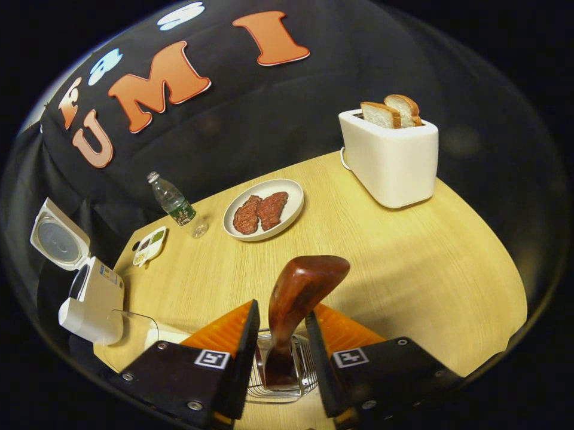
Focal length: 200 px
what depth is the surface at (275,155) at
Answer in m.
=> 0.604 m
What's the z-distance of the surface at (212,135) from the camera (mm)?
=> 534 mm
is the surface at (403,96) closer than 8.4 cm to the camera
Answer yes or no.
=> no
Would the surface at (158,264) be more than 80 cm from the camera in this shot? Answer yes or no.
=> no
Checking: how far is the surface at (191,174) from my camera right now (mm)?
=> 629 mm
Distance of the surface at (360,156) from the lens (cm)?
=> 32.6 cm
